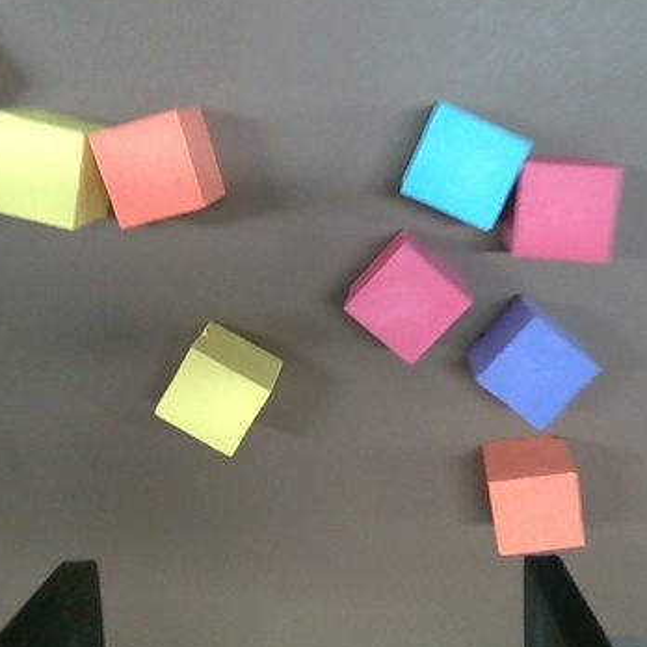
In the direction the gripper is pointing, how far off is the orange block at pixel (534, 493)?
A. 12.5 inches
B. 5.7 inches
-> A
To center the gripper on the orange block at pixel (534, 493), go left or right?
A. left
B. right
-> B
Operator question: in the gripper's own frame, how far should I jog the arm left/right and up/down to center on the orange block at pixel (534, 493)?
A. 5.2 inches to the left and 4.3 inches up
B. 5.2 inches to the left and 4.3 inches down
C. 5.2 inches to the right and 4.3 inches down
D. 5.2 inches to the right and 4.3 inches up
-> C
